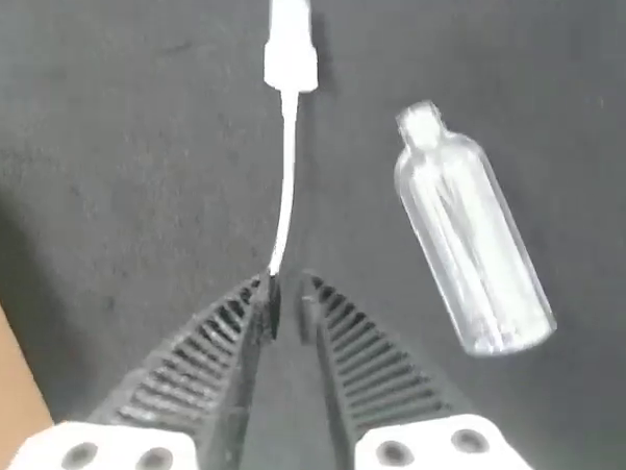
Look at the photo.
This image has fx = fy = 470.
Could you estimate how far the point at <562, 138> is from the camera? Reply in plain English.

The picture puts the point at <562, 138> at a depth of 23.4 cm.

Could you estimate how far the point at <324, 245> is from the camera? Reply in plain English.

The picture puts the point at <324, 245> at a depth of 24.3 cm.

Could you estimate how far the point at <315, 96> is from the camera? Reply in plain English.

The picture puts the point at <315, 96> at a depth of 23.9 cm.

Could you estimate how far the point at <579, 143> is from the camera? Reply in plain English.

The picture puts the point at <579, 143> at a depth of 23.4 cm.

